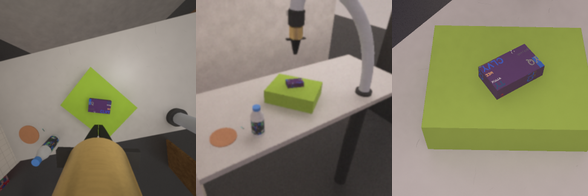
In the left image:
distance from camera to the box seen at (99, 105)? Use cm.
That's 29.4cm.
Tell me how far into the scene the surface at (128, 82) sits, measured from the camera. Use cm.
About 37.4cm.
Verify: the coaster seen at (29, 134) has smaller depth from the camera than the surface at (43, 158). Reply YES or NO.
NO
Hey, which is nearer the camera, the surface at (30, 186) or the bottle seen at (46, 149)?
The bottle seen at (46, 149).
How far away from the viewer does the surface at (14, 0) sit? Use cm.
34.2cm or so.
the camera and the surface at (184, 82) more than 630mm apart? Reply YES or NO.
NO
